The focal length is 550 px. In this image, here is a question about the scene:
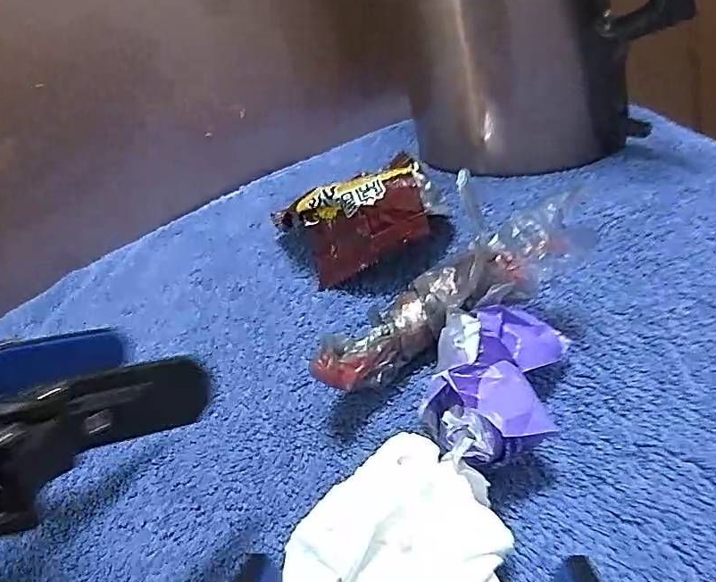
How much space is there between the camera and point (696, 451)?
5.47 inches

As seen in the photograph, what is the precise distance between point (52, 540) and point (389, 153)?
329 millimetres

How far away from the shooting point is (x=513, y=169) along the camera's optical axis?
1.072 ft

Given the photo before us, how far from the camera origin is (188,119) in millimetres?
416

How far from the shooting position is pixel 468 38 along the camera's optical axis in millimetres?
293

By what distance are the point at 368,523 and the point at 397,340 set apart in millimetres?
85

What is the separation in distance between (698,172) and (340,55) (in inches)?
11.52

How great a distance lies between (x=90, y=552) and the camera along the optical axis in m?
0.177

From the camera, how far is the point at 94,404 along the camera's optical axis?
0.114 metres

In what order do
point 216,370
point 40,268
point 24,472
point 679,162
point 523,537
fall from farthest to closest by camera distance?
point 40,268
point 679,162
point 216,370
point 523,537
point 24,472

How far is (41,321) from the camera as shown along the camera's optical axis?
1.203ft

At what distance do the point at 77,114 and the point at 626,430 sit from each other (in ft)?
1.376

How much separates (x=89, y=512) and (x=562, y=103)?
0.323 m

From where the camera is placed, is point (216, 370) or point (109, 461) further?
point (216, 370)

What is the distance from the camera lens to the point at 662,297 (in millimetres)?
200

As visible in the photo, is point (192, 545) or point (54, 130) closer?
point (192, 545)

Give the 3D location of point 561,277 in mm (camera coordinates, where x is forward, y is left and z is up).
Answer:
(227, -86, 8)

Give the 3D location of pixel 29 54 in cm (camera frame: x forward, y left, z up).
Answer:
(34.0, 24.8, 19.6)

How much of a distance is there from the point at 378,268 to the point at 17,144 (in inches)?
12.32

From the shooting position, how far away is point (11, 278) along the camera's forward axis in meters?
0.403

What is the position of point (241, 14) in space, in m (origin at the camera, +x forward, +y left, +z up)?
(0.395, 0.095, 0.224)

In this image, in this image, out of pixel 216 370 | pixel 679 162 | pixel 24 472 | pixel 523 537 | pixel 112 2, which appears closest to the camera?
pixel 24 472
